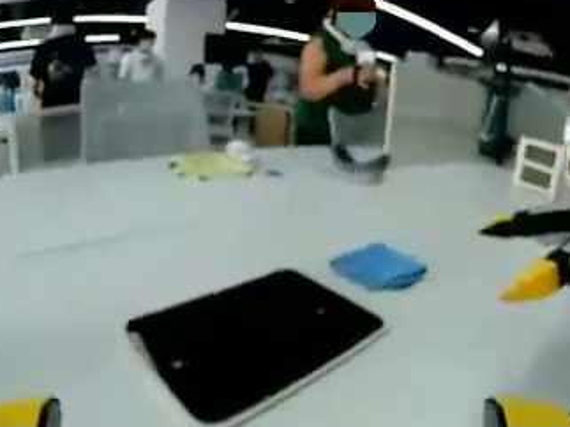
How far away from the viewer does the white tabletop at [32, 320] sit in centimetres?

around 32.4 cm

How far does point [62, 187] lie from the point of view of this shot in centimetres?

around 78.8 cm

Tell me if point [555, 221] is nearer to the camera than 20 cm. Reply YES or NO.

NO

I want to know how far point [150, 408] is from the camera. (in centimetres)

around 24.8 cm

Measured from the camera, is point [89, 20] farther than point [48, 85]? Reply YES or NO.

YES

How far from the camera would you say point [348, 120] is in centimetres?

around 176.1 cm

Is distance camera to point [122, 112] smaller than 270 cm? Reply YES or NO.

YES

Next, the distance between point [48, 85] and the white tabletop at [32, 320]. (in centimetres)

around 228.6 cm

